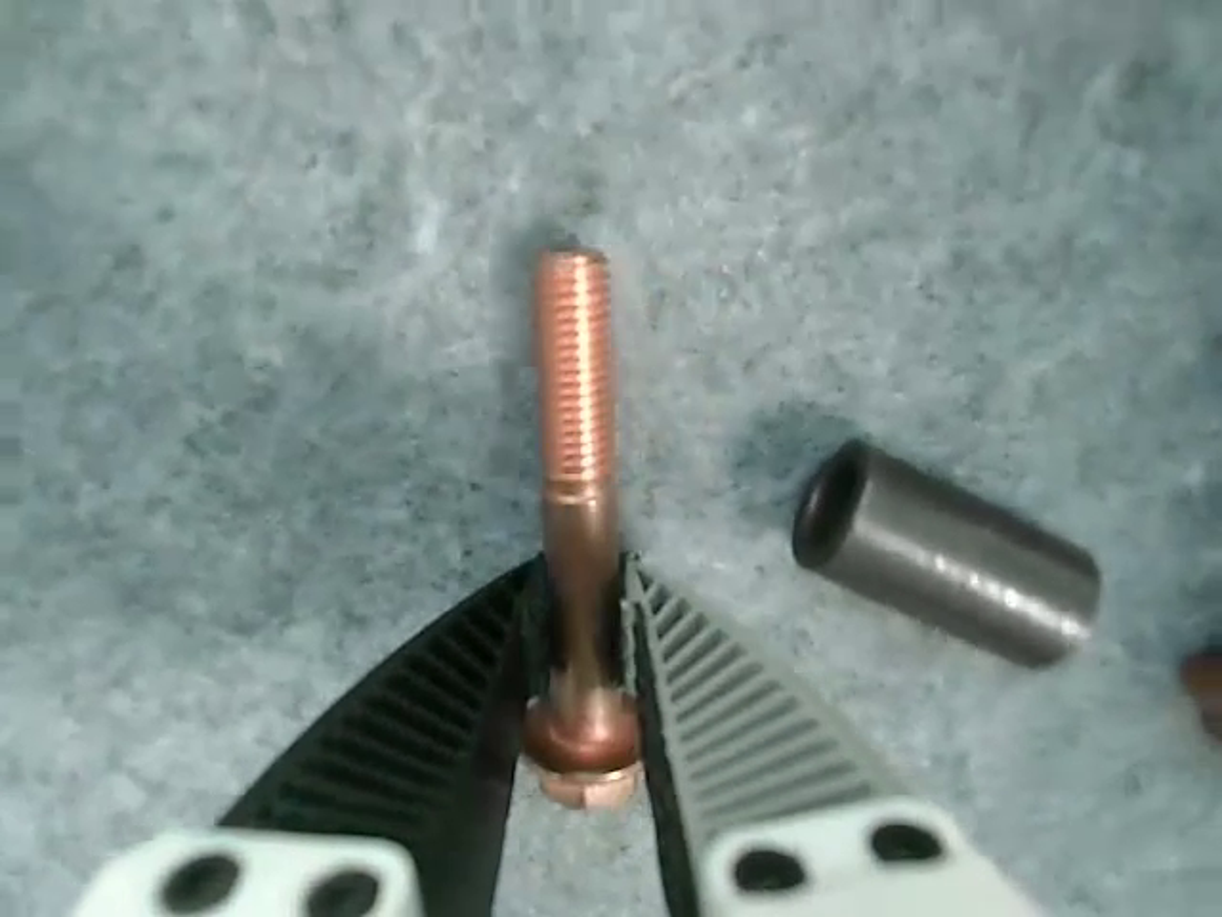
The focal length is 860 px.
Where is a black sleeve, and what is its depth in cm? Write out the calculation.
Pixel: (946, 554)
Edge pixels: (919, 620), (977, 495)
Span in pixels = sqrt((977 - 919)**2 + (620 - 495)**2) = 138 px
Actual span ~ 1.7 cm
Depth = focal length * actual span / span in pixels = 860 * 1.7 / 138 = 10.6 cm
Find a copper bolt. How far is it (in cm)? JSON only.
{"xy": [573, 402], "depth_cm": 10.4}
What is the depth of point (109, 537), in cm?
12.4
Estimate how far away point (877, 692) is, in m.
0.13
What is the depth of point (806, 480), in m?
0.12
